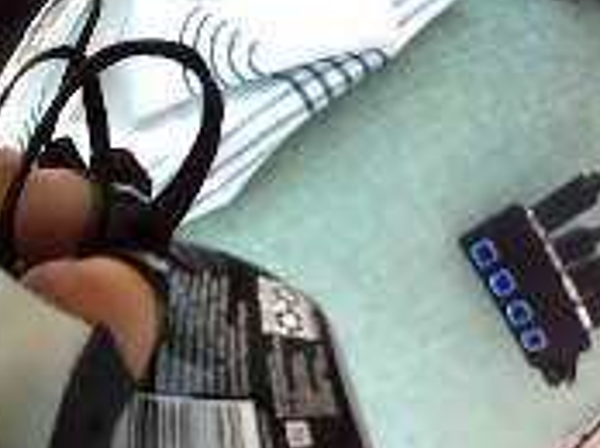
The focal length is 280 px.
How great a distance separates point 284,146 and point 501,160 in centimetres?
12.3

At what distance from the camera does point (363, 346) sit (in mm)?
166

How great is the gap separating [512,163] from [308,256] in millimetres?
130

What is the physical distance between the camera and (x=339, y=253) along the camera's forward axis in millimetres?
163

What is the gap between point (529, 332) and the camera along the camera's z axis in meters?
0.098

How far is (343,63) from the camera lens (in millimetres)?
129

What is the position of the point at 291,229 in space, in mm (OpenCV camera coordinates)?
(-5, 3, 172)

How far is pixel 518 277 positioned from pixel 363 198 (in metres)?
0.092

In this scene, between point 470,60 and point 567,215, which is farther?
point 470,60

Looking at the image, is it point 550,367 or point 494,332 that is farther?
point 494,332

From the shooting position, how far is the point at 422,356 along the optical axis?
0.501 feet

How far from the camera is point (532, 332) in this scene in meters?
0.097

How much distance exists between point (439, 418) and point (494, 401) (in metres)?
0.044

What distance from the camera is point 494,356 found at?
5.33 inches

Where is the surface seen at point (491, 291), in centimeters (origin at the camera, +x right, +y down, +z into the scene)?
(9.3, 3.2, 11.4)

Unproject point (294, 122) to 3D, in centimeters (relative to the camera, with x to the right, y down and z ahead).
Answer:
(-0.5, -5.2, 14.2)

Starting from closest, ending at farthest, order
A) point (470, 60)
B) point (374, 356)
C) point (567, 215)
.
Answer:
point (567, 215)
point (470, 60)
point (374, 356)

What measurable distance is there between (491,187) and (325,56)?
11.0cm

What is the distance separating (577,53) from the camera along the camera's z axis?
0.094 m

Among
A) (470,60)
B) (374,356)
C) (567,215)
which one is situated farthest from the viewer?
(374,356)

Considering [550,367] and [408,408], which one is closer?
[550,367]

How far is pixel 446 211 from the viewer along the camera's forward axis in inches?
5.43

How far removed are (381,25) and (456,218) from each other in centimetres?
10.8
